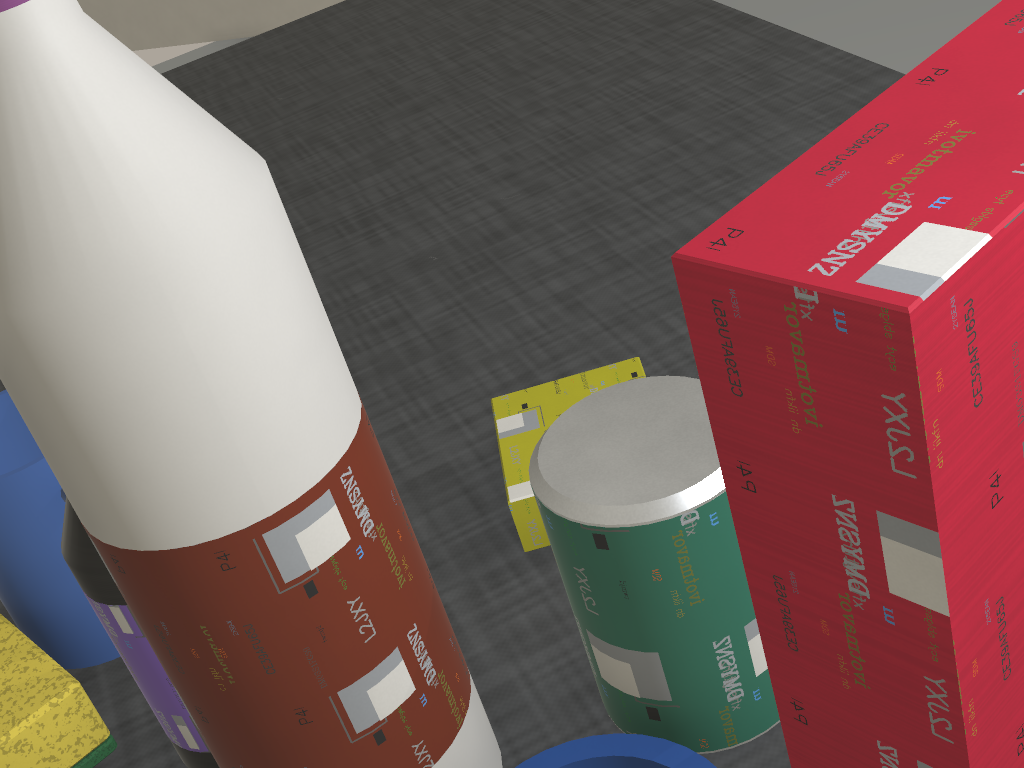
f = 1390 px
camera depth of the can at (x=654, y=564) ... 418 millimetres
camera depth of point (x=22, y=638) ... 561 millimetres
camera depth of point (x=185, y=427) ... 355 millimetres
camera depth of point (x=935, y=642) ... 317 millimetres
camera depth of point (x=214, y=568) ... 379 millimetres
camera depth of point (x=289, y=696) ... 406 millimetres
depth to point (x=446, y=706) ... 444 millimetres
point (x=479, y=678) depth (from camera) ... 527 millimetres
